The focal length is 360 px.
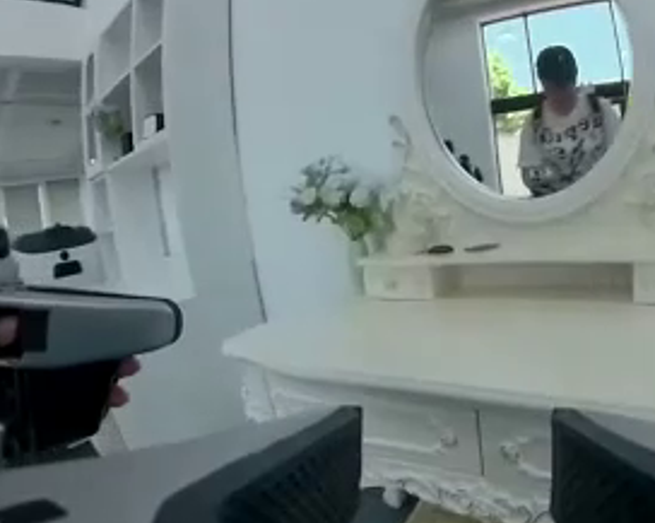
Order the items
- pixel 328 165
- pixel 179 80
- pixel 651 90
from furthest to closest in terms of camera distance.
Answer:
pixel 179 80, pixel 328 165, pixel 651 90

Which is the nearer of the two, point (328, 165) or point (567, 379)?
point (567, 379)

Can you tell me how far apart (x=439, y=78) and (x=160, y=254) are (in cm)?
141.5

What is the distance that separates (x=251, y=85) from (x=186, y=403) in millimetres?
987

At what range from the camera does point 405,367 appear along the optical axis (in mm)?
454

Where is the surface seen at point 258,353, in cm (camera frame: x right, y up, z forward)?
(-11.5, -15.0, 61.8)

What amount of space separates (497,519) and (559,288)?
1.298ft

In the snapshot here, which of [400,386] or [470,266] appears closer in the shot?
[400,386]

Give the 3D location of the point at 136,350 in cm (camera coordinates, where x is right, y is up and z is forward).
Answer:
(-10.6, -4.8, 20.1)

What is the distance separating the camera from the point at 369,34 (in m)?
0.724

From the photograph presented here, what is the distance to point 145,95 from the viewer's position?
3.923 ft

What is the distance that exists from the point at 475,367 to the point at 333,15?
0.824 metres

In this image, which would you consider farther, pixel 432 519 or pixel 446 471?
pixel 432 519

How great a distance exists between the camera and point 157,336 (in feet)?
0.679

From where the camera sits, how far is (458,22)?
0.609 meters

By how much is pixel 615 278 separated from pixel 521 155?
0.957 feet

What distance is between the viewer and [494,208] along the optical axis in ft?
2.068

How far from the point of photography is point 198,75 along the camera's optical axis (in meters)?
1.061

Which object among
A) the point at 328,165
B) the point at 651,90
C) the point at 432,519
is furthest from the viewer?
the point at 328,165

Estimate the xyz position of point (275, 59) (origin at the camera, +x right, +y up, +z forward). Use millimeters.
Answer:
(-163, 536, 928)

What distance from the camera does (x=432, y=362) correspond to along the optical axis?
44.9 cm

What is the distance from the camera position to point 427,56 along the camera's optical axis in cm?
66.7

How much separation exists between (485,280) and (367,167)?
369 mm
